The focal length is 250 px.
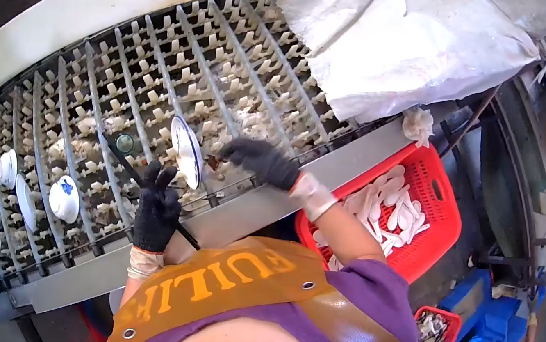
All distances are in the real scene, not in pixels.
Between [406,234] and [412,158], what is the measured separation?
0.880 feet

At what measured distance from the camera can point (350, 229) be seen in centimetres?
43.0

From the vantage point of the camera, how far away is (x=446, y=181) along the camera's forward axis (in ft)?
2.242

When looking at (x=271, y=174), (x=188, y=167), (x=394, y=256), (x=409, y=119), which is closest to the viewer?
(x=271, y=174)

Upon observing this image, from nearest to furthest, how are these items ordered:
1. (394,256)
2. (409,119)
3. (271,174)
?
(271,174)
(409,119)
(394,256)

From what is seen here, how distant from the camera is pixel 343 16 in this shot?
24.41 inches

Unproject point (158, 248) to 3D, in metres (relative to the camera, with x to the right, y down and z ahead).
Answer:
(-0.202, 0.142, 0.405)

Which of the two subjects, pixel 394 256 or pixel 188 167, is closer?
pixel 188 167

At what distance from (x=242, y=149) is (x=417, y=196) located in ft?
2.339

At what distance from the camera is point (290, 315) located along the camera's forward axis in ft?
0.612

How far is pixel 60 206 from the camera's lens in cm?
41.2

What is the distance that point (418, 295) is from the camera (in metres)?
1.462

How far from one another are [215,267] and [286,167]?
19.7 centimetres

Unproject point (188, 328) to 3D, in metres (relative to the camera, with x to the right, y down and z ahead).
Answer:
(-0.067, 0.134, 0.173)

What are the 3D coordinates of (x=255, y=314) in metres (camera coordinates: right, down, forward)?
(-0.012, 0.120, 0.187)

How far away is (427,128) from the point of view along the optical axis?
2.024 ft

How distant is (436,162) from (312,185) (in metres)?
0.548

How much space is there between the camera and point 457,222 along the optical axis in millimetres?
689

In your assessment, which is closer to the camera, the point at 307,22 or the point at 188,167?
the point at 188,167

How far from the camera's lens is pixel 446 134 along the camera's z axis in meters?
1.422

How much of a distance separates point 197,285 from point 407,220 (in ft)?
2.647

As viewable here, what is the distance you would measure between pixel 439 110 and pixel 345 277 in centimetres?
93.1

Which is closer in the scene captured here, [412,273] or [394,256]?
[412,273]
